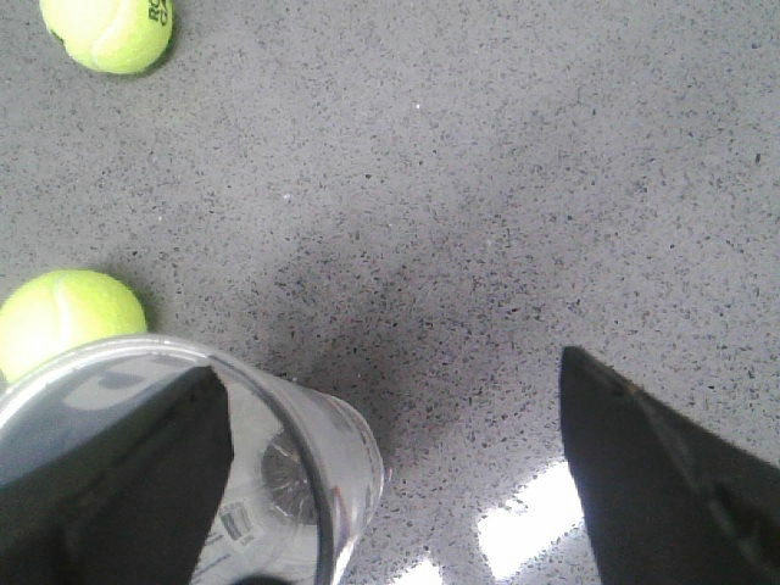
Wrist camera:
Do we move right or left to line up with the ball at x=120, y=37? Left.
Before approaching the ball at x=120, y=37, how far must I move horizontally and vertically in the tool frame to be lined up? Left by 13.7 cm / up by 7.4 cm.
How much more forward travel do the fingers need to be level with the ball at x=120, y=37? Around 24.1 cm.
